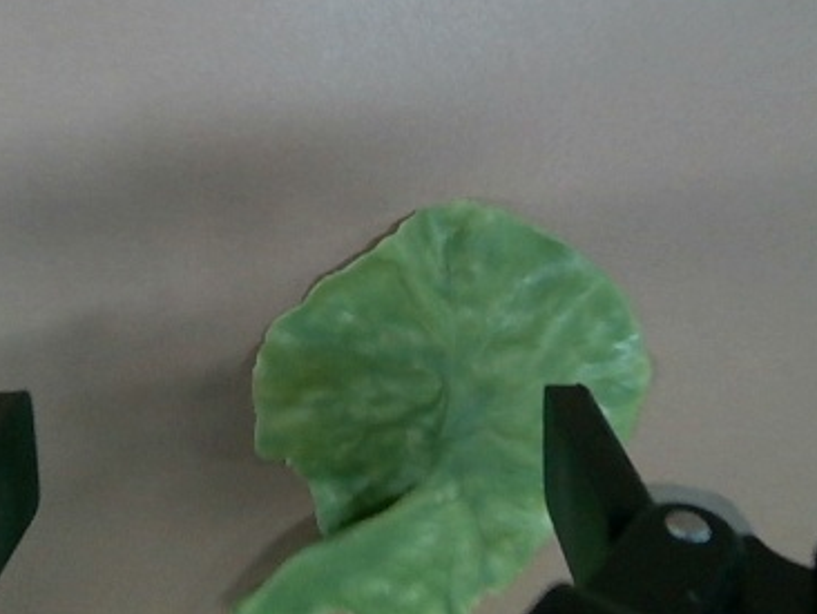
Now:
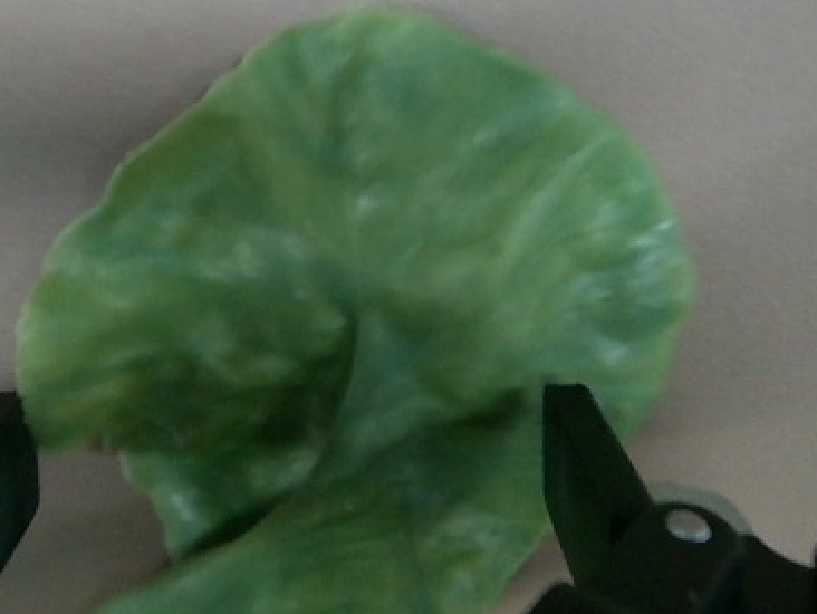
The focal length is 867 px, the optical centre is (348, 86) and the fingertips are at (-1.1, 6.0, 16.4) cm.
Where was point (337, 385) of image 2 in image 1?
[435, 423]
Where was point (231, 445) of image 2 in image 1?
[367, 457]
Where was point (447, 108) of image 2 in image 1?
[510, 263]
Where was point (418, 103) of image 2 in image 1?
[494, 260]
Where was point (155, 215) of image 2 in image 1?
[334, 313]
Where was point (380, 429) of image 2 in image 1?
[459, 451]
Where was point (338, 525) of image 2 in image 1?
[433, 506]
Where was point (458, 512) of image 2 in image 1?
[505, 506]
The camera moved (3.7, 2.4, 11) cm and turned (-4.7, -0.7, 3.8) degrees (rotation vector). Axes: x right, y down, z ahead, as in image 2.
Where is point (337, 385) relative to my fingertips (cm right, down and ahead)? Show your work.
In image 1: (435, 423)
Lens distortion: small
Corrected for the turn = (435, 423) rotated by (4.7, 0.7, -3.8) degrees = (462, 337)
Parallax in x = 462 − 337 = 125 px
Pixels from centre = 462 − 348 = 114 px
Depth = (focal length × move right − pixels from centre × move ahead) ÷ parallax = (867 × 3.7 − 114 × 11) ÷ 125 = (3207.9 − 1254) ÷ 125 = 1953.9 ÷ 125 = 15.6 cm
Right of the camera = (x − centre x) × depth ÷ focal length = (337 − 348) × 15.6 ÷ 867 = -0.2 cm
Down from the camera = (y − centre y) × depth ÷ focal length = (385 − 86) × 15.6 ÷ 867 = 5.4 cm
From the fingertips = (right, down, depth) − fingertips = (-0.2, 5.4, 15.6) − (-1.1, 6.0, 16.4) = (0.9, -0.6, -0.8) cm
Is that point where the fingertips would close? yes
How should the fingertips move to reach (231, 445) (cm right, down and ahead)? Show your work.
In image 1: (367, 457)
Lens distortion: small
Corrected for the turn = (367, 457) rotated by (4.7, 0.7, -3.8) degrees = (398, 373)
Parallax in x = 398 − 231 = 167 px
Pixels from centre = 398 − 348 = 50 px
Depth = (focal length × move right − pixels from centre × move ahead) ÷ parallax = (867 × 3.7 − 50 × 11) ÷ 167 = (3207.9 − 550) ÷ 167 = 2657.9 ÷ 167 = 15.9 cm
Right of the camera = (x − centre x) × depth ÷ focal length = (231 − 348) × 15.9 ÷ 867 = -2.1 cm
Down from the camera = (y − centre y) × depth ÷ focal length = (445 − 86) × 15.9 ÷ 867 = 6.6 cm
From the fingertips = (right, down, depth) − fingertips = (-2.1, 6.6, 15.9) − (-1.1, 6.0, 16.4) = (-1.0, 0.6, -0.5) cm
Is that point where the fingertips would close? yes
